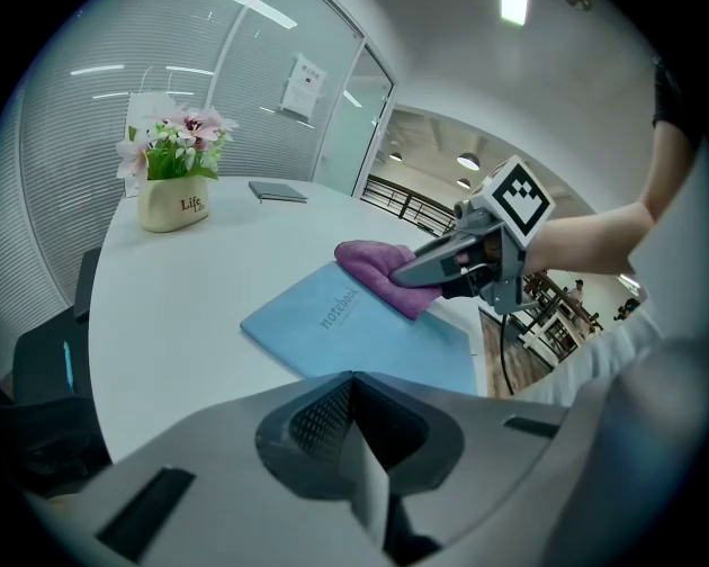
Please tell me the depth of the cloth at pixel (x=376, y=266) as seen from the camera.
20.4 cm.
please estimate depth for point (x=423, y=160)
344.7 cm.
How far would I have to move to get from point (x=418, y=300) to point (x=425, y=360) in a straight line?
6.3 cm.
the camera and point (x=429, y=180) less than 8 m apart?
Yes.
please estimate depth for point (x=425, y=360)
14.7 cm.
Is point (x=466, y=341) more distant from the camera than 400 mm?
No.
